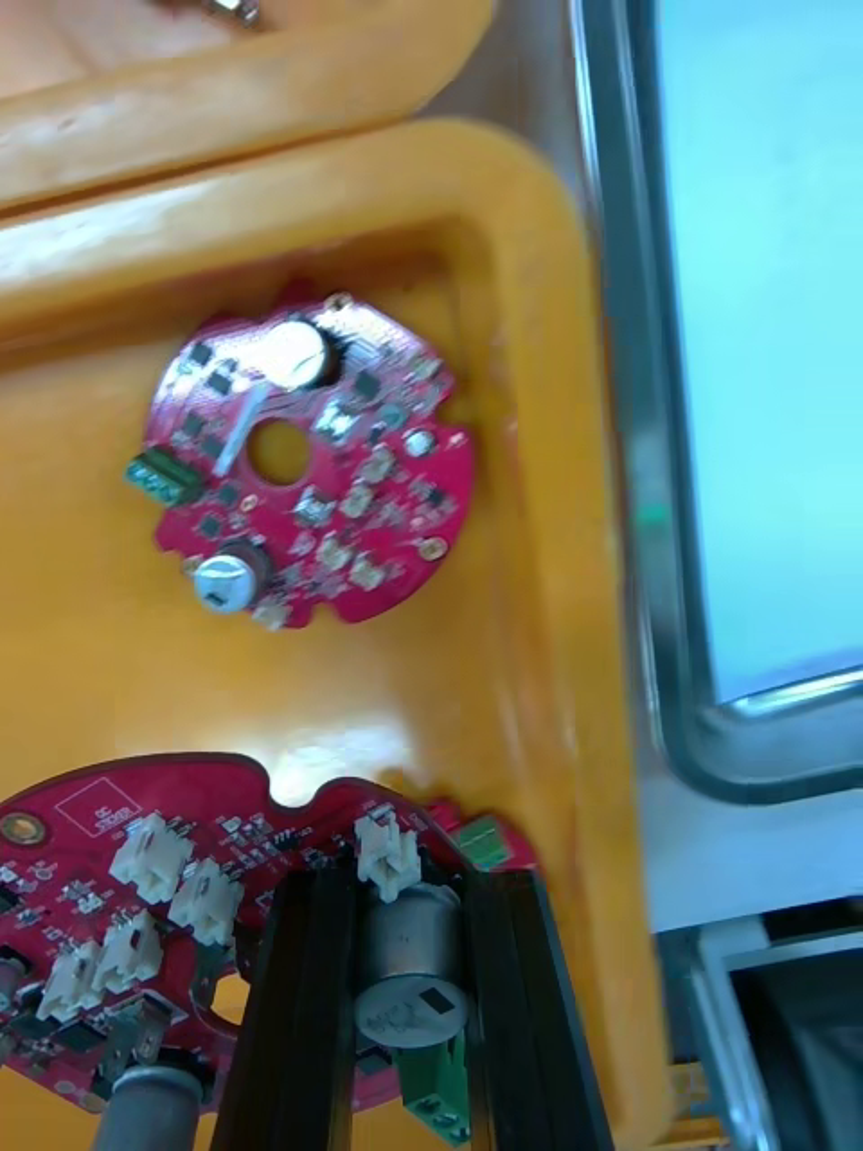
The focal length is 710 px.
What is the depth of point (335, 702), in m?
0.234
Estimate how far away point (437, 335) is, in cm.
18.9
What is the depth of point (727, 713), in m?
0.236
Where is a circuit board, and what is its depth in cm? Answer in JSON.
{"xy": [382, 493], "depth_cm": 19.4}
